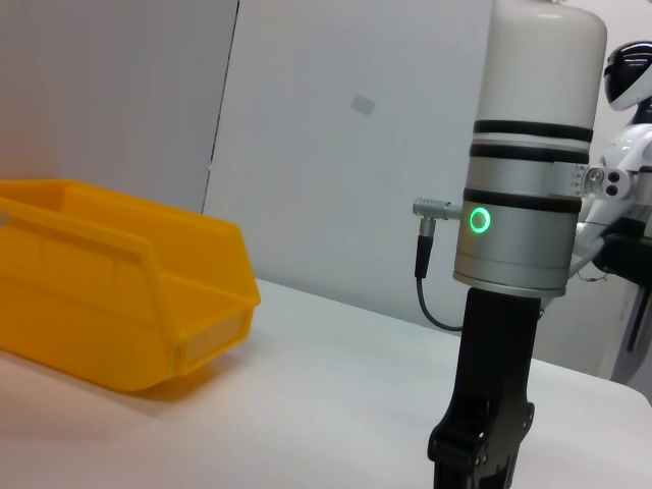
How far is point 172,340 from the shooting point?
1.382 feet

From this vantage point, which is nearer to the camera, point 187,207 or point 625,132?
point 187,207

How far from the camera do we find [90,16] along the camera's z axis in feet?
1.87

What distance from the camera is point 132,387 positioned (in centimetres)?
44.4

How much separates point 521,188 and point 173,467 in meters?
0.26

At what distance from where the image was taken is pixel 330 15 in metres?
0.80

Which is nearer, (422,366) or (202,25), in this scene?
(422,366)

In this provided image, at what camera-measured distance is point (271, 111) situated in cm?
84.0

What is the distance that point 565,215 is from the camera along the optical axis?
293mm

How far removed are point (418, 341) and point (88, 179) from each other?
0.40 m

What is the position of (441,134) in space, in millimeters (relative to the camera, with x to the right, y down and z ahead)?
(155, -143, 789)

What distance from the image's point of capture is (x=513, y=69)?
11.30 inches

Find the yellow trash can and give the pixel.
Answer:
(122, 315)

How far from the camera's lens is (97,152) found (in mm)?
632

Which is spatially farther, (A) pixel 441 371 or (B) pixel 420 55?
(B) pixel 420 55

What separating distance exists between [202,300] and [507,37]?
1.142 ft

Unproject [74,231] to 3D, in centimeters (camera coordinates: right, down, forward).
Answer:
(-16.8, -1.1, 43.1)

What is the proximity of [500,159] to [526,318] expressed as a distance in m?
0.08
